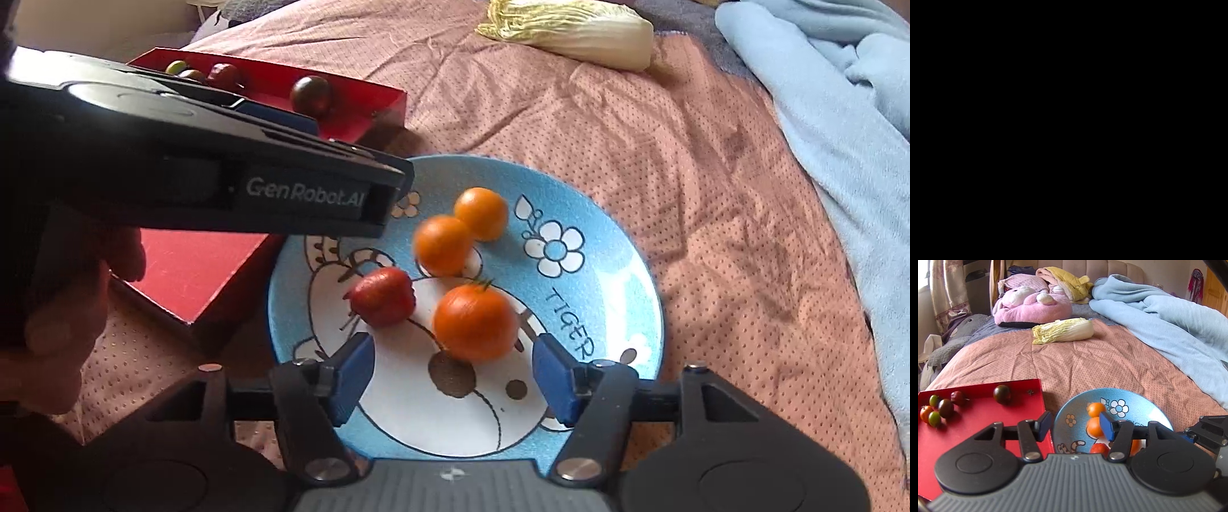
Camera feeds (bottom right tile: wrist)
The blue blanket at [1179, 324] sits 434 mm from the camera.
The length of the cabbage at [1063, 330] is about 206 mm.
The cabbage at [1063, 330] has a depth from the camera of 446 mm.
